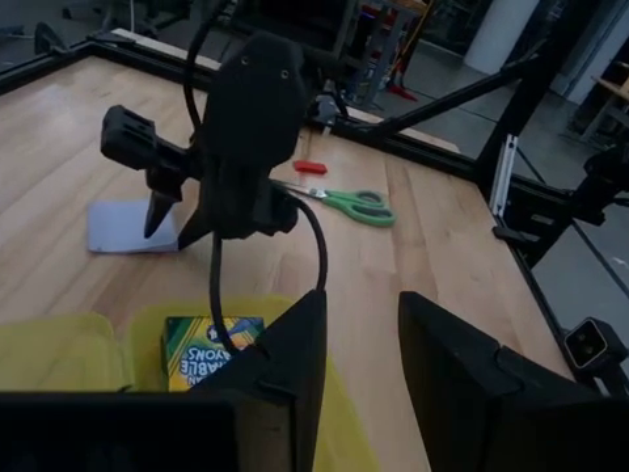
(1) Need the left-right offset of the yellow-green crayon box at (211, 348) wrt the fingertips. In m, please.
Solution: 0.091 left
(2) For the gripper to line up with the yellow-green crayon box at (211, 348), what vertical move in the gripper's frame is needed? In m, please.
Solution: 0.114 down
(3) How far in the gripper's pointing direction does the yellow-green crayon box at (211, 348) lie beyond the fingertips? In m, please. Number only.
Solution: 0.152
